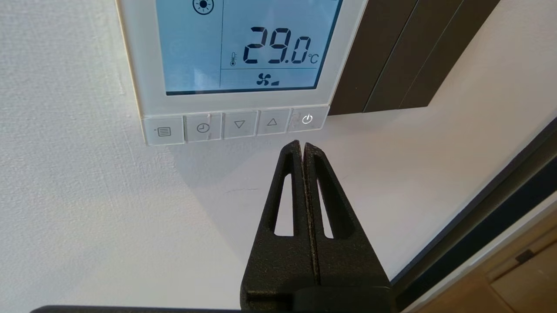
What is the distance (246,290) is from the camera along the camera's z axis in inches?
2.88

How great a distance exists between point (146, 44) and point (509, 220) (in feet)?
2.451

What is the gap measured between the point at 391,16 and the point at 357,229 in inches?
3.72

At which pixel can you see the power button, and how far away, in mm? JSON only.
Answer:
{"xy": [307, 118], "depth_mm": 141}

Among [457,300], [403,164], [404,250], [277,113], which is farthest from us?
[457,300]

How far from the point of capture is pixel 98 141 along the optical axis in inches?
5.05

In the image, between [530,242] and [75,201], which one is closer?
[75,201]

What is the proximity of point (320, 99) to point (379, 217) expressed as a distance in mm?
218

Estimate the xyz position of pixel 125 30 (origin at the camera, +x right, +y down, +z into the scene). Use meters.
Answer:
(-0.048, -0.041, 0.087)

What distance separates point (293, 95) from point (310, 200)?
5.4cm

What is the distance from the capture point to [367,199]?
27.0cm

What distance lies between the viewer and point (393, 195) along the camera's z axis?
0.286m

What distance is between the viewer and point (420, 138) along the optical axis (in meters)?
0.228

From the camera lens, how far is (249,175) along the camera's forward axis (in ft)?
0.603

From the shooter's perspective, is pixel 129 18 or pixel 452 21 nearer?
pixel 129 18

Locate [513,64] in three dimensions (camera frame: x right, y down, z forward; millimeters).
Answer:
(171, -70, 205)

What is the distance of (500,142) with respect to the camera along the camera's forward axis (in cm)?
29.5

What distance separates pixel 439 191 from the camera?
0.325 m
